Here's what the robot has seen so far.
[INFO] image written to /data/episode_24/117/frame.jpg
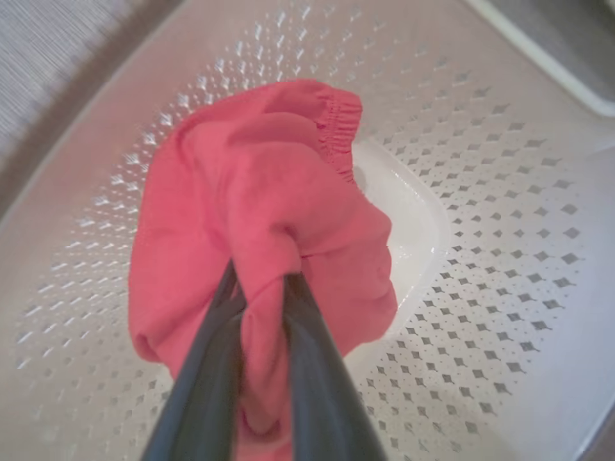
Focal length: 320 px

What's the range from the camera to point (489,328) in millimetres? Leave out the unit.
196
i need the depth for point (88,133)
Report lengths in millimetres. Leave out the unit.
235
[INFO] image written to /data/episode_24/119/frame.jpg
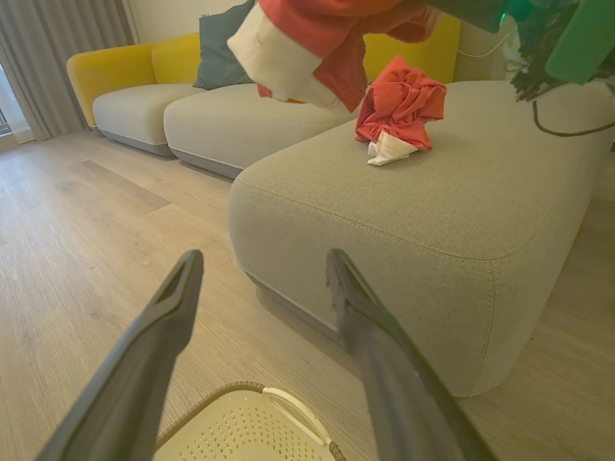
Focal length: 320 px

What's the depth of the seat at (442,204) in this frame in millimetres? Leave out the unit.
441
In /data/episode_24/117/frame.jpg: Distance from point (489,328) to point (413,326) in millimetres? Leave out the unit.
55
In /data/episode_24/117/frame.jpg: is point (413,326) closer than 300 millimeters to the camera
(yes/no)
Yes
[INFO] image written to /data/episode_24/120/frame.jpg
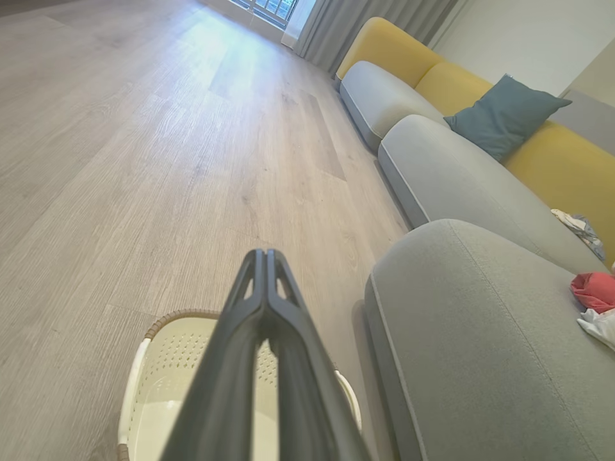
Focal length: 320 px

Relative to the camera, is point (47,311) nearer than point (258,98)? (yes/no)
Yes
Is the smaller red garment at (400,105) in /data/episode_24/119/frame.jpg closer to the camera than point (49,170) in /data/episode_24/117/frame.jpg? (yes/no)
No
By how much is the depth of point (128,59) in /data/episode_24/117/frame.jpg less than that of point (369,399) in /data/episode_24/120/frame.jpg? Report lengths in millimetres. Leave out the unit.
434
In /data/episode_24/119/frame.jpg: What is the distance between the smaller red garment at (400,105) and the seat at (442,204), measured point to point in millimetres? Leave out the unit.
199
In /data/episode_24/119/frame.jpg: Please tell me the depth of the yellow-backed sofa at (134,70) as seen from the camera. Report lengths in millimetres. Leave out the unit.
2413
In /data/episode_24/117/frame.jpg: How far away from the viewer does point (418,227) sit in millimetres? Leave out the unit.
247
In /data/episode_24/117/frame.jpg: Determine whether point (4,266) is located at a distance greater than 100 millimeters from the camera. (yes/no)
Yes
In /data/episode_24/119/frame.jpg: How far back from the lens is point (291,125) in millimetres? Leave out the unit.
1027
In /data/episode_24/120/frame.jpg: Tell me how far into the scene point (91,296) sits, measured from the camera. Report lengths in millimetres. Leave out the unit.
512
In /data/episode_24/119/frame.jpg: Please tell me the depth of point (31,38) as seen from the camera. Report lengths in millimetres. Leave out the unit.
2504
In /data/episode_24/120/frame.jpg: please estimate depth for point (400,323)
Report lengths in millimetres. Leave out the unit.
649
